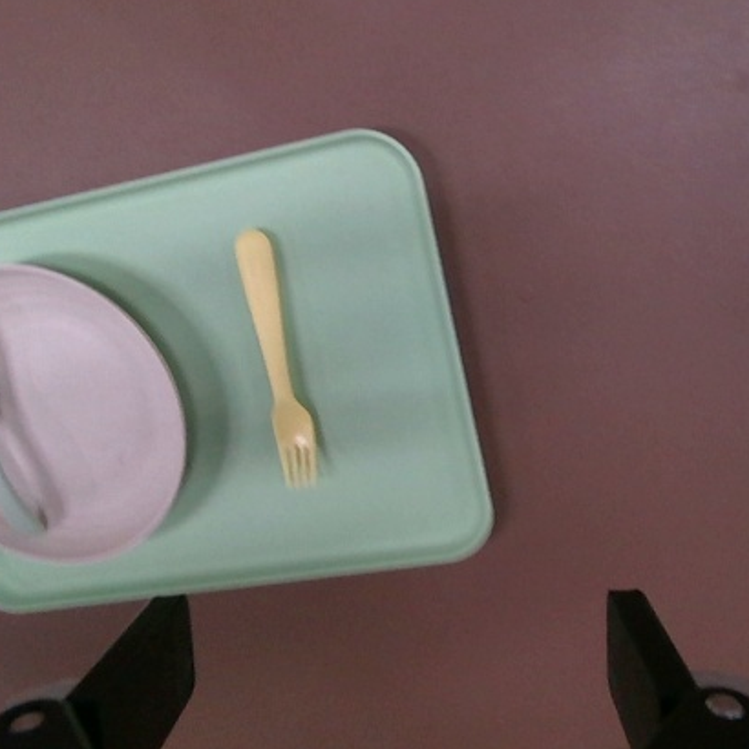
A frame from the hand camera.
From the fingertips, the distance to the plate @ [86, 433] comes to 37 cm.
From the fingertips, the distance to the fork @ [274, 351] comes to 28 cm.
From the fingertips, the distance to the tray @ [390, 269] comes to 27 cm.
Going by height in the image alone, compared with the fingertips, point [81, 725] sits lower.
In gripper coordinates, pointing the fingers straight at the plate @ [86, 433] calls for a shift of 22 cm left and 3 cm down.
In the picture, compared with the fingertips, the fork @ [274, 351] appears higher.
